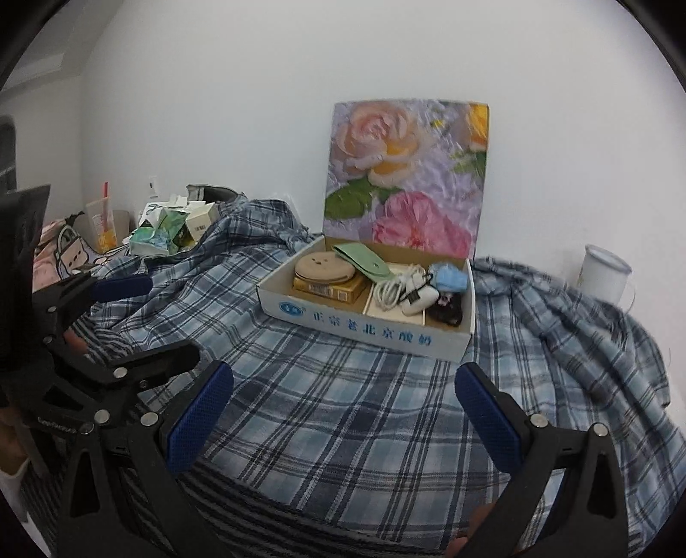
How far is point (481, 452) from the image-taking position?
150 millimetres

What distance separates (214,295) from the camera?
0.355 metres

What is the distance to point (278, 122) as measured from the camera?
20.20 inches

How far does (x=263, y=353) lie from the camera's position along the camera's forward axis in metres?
0.258

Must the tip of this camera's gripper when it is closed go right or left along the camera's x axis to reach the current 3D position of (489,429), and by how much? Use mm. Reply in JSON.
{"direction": "right", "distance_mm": 50}

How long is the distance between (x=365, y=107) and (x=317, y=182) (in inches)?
7.75

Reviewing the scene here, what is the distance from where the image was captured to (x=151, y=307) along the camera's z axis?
302 mm

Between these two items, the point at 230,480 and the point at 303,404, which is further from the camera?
the point at 303,404

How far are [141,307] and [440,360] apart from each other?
0.384 metres

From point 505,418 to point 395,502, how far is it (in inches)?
4.58

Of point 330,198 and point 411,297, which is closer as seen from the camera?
point 411,297

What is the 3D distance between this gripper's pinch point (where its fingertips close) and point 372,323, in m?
0.126

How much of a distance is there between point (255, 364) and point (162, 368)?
0.483 feet

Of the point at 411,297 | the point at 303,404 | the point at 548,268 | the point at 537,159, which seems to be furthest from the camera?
the point at 548,268

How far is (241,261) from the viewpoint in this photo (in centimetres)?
41.5

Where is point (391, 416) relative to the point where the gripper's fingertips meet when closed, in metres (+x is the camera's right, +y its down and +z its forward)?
(0.038, 0.067, 0.060)

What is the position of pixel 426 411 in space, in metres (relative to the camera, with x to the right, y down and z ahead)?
(0.069, 0.102, 0.191)

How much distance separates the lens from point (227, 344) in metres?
0.257

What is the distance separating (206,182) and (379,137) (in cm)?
54.8

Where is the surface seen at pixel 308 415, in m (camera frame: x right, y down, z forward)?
(-0.027, 0.103, 0.193)

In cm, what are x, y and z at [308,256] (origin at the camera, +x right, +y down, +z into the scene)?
(-4.8, -4.3, 37.6)

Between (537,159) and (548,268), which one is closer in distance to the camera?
(537,159)

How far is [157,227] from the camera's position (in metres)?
0.407

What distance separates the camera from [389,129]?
40.6 centimetres

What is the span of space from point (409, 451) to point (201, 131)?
879mm

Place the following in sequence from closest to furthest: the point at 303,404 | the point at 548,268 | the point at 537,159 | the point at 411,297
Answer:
the point at 303,404
the point at 411,297
the point at 537,159
the point at 548,268

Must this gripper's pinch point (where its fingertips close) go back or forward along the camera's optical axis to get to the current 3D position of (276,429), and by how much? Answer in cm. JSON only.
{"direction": "forward", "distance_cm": 5.0}
